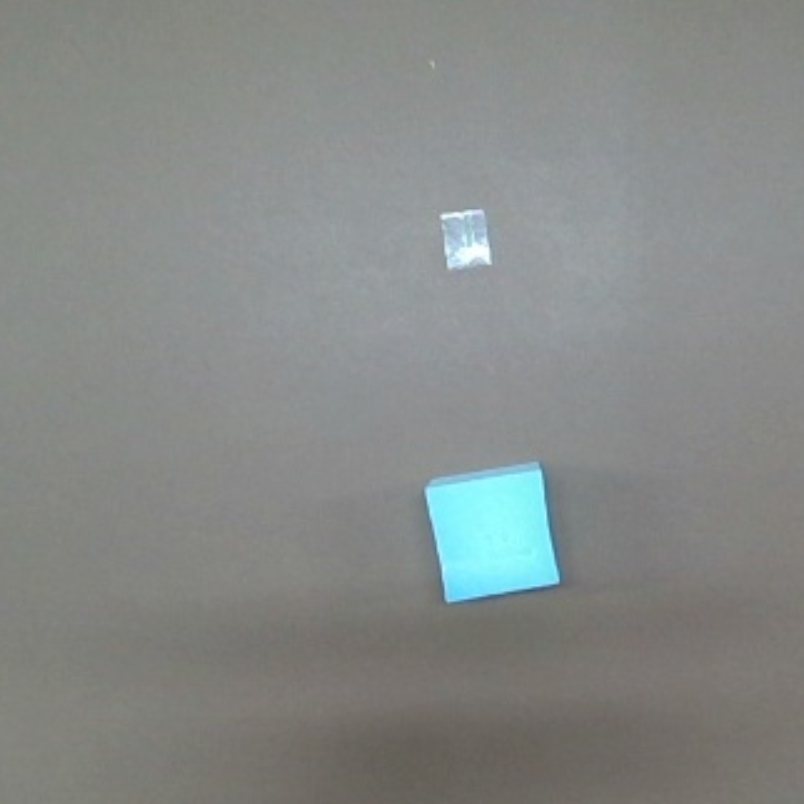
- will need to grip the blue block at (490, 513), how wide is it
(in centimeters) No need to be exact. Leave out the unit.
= 6
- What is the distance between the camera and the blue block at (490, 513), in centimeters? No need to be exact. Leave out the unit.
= 49
